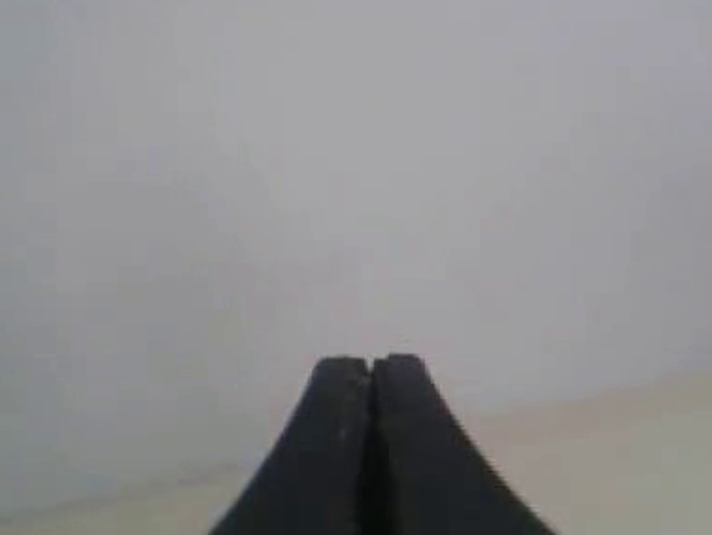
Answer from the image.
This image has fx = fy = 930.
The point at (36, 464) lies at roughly 737 mm from the camera.
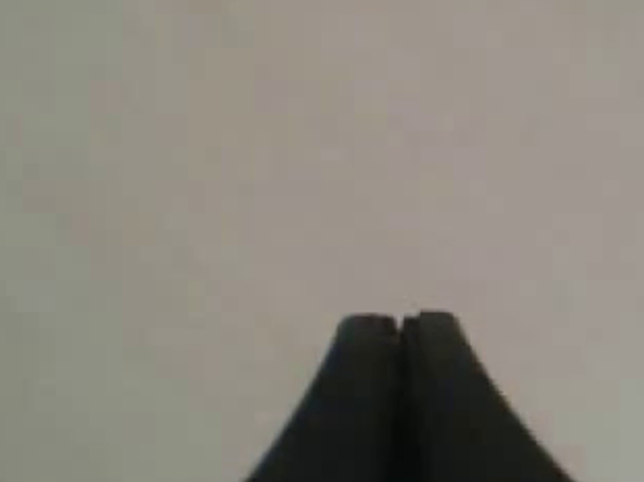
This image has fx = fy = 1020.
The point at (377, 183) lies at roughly 309 mm from the camera.
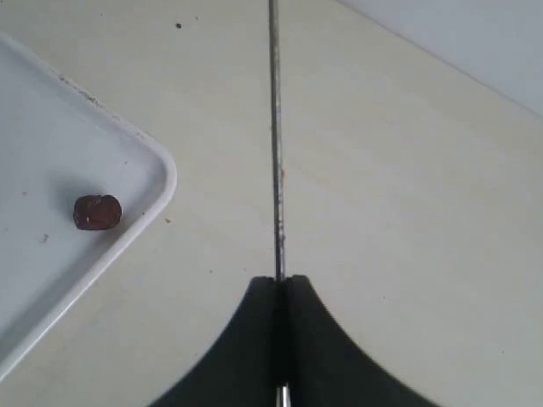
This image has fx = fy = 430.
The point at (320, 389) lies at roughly 68 mm from the camera.
